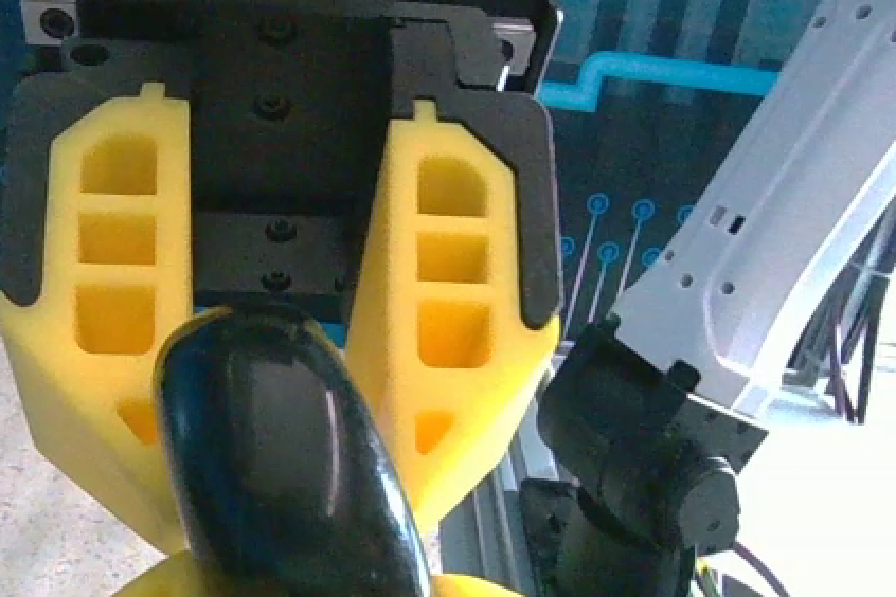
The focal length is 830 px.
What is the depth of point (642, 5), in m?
0.594
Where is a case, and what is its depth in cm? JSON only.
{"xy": [282, 515], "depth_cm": 6.6}
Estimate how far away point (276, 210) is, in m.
0.168
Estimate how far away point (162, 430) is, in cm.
7.5
